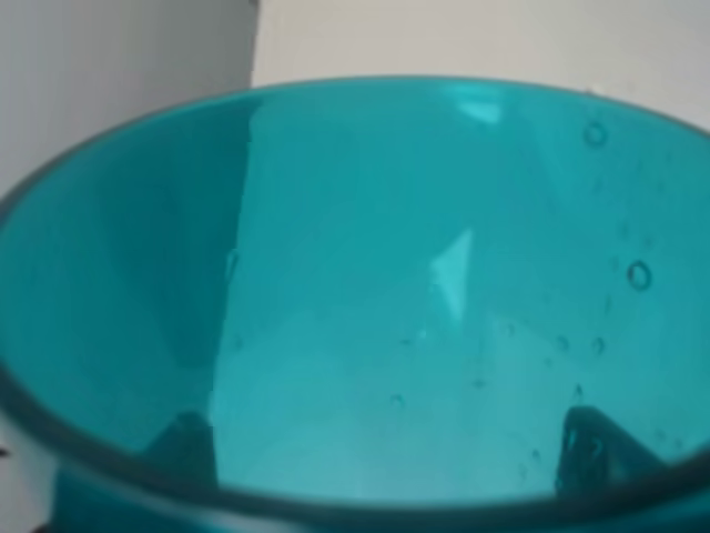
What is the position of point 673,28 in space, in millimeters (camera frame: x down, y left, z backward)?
(-96, -124, -270)

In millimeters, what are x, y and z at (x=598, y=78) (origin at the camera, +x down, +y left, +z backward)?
(-81, -100, -285)

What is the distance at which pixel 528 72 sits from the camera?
0.31 meters

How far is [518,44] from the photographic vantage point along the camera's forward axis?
0.32 m

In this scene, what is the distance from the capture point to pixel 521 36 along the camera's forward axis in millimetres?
314

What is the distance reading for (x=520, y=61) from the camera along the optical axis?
1.022 feet

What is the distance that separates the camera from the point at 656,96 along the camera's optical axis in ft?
0.88

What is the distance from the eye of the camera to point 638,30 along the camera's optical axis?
27.9cm

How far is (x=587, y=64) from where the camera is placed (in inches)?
11.42

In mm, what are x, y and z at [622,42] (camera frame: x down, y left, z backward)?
(-95, -109, -282)

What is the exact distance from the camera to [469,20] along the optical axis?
337 millimetres

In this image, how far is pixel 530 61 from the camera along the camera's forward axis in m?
0.31
